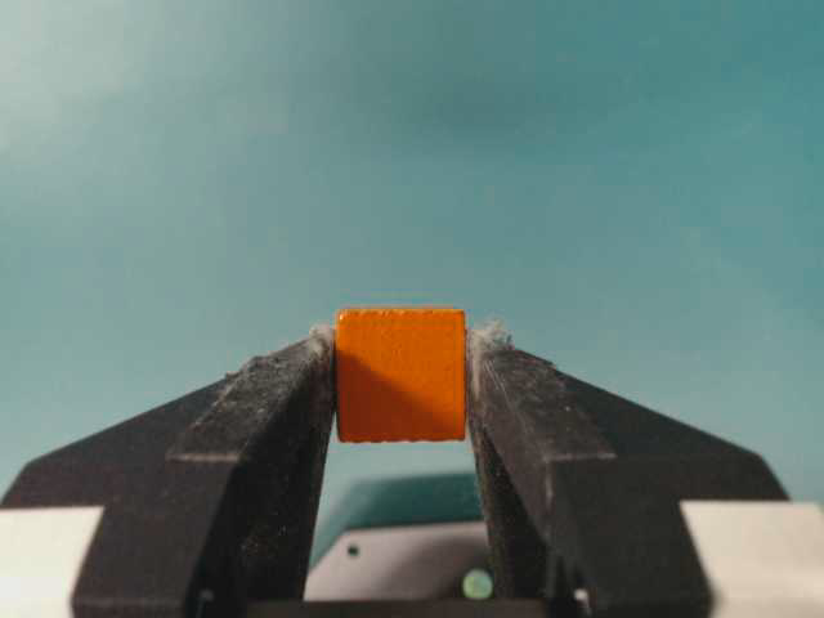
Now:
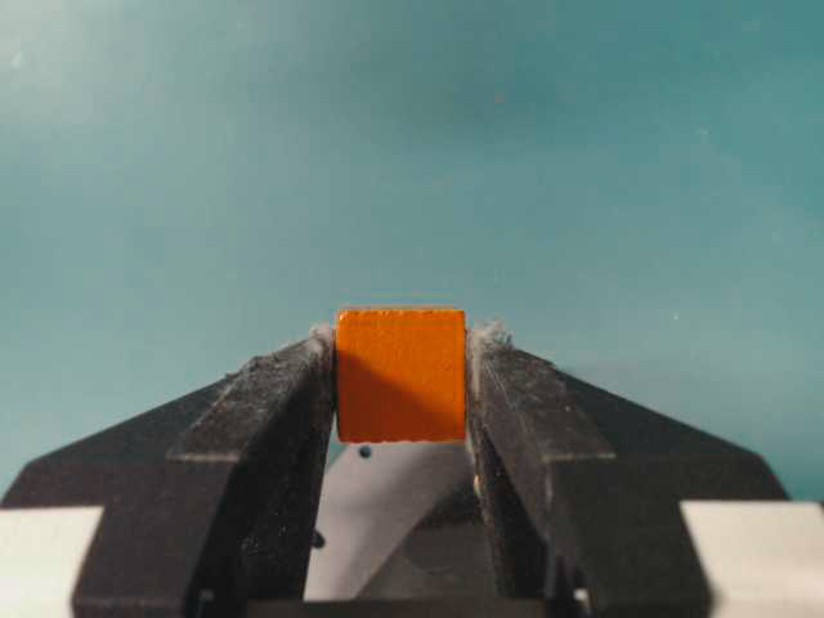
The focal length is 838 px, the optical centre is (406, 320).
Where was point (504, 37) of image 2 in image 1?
[498, 130]
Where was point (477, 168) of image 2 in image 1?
[469, 261]
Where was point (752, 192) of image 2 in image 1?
[749, 292]
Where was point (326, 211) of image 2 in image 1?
[315, 303]
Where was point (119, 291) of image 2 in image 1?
[103, 381]
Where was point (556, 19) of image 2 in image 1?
[552, 112]
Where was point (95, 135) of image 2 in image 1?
[81, 221]
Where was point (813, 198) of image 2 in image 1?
[810, 300]
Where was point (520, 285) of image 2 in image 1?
hidden
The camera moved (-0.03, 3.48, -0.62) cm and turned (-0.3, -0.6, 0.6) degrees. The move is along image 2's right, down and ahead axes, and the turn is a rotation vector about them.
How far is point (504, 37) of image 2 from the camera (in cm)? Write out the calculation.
Same point in image 1: (498, 130)
Lens distortion: small
With the camera's turn undone = (498, 130) rotated by (0.3, 0.6, -0.6) degrees = (505, 124)
Shift in y = 124 - 37 = 87 px
Pixels from centre = 124 - 320 = -196 px
Depth = (focal length × move down - pixels from centre × move ahead) / shift = (838 × 3.48 - (-196) × (-0.62)) / 87 = (2916.24 - 121.52) / 87 = 2794.72 / 87 = 32.1 cm
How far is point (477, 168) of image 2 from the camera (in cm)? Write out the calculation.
Same point in image 1: (469, 261)
Lens distortion: small
With the camera's turn undone = (469, 261) rotated by (0.3, 0.6, -0.6) degrees = (477, 256)
Shift in y = 256 - 168 = 88 px
Pixels from centre = 256 - 320 = -64 px
Depth = (focal length × move down - pixels from centre × move ahead) / shift = (838 × 3.48 - (-64) × (-0.62)) / 88 = (2916.24 - 39.68) / 88 = 2876.56 / 88 = 32.7 cm
